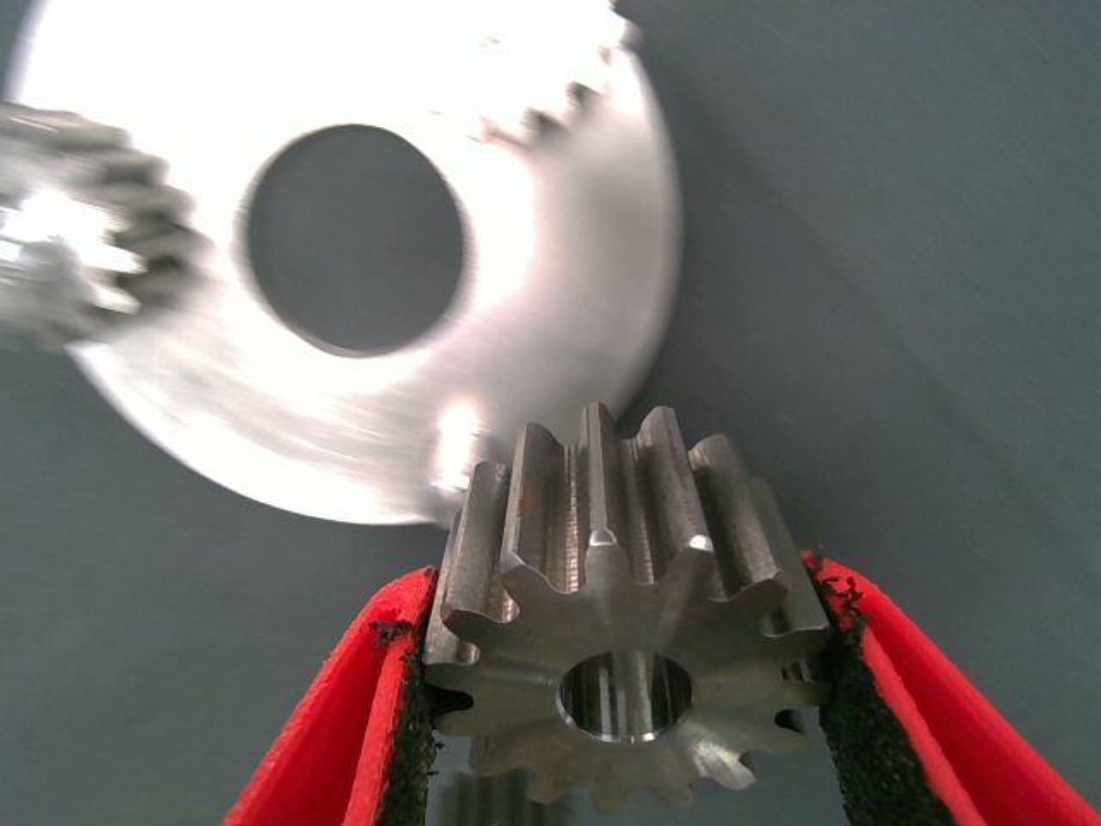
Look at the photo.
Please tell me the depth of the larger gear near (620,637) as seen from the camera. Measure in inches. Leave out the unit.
2.9
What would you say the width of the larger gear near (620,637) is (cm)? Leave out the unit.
4.4
